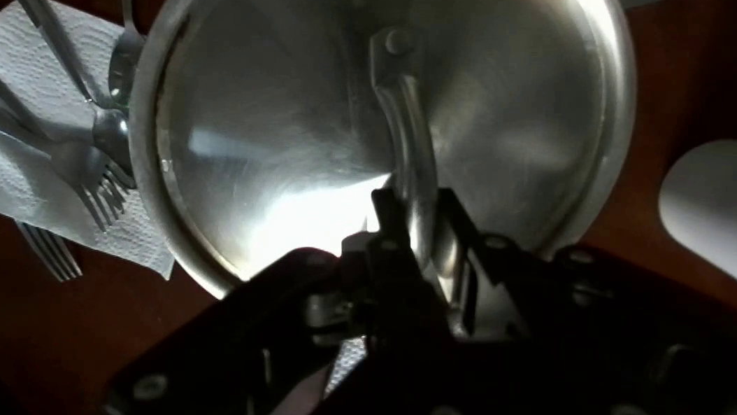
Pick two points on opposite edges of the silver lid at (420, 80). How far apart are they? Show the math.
Actual size: about 17.4 cm
Opposite edges: (131, 118), (633, 53)
Size in pixels = sqrt((633 - 131)^2 + (118 - 53)^2) = 506 px
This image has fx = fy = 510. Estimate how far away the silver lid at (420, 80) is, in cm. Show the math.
Depth = focal length * actual size / size in pixels = 510 * 17.4 / 506 = 17.5 cm
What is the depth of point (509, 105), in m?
0.183
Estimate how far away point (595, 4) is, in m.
0.172
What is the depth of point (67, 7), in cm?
32.2
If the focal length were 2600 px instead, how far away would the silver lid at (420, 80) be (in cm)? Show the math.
Depth = focal length * actual size / size in pixels = 2600 * 17.4 / 506 = 89.4 cm
